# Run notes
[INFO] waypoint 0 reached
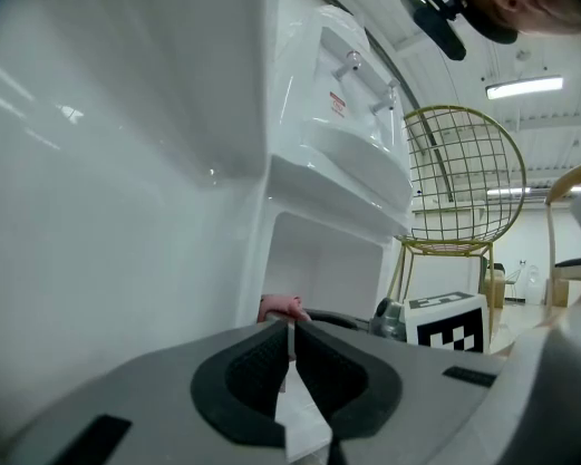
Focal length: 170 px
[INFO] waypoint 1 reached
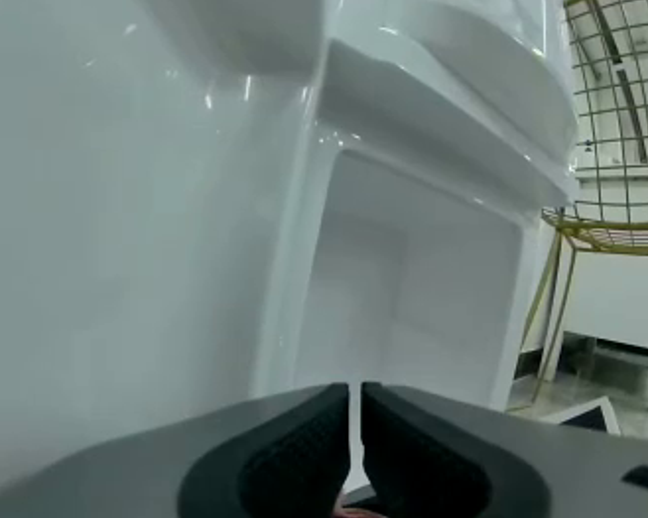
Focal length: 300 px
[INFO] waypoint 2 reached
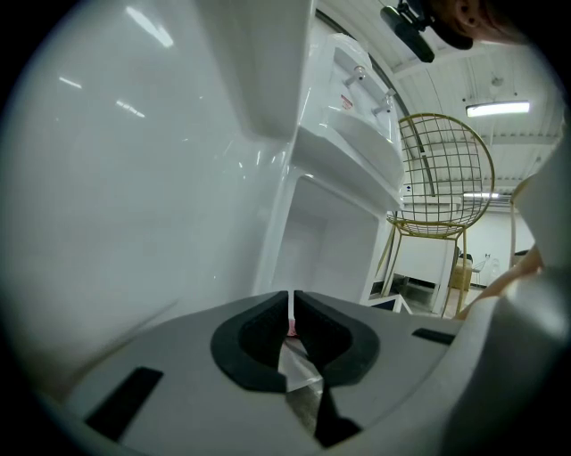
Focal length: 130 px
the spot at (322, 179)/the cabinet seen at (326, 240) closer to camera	the spot at (322, 179)
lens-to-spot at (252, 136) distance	9.9 cm
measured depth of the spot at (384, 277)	92.3 cm
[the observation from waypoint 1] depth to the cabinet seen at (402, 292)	40.1 cm
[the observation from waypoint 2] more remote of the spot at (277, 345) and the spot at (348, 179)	the spot at (348, 179)
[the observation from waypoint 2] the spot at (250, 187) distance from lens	10.8 cm
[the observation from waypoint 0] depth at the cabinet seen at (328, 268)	38.3 cm
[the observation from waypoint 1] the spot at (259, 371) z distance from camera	11.9 cm
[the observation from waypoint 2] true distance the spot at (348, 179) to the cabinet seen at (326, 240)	22.7 cm
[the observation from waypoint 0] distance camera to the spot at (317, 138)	14.8 cm
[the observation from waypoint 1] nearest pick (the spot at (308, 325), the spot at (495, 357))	the spot at (495, 357)
